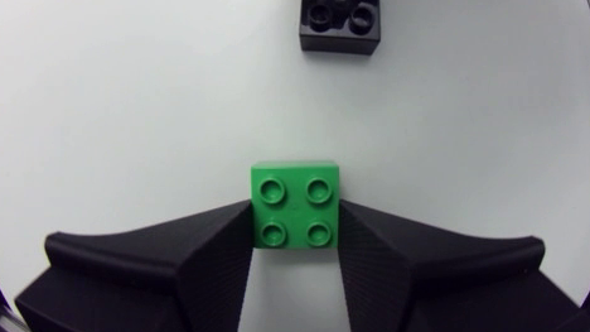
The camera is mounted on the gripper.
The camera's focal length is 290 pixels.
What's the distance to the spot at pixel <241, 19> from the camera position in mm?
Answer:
117
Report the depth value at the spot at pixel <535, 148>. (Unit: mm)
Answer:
113
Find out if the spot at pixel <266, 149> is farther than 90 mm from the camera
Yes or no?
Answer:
Yes
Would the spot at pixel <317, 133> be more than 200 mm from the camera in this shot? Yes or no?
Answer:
No
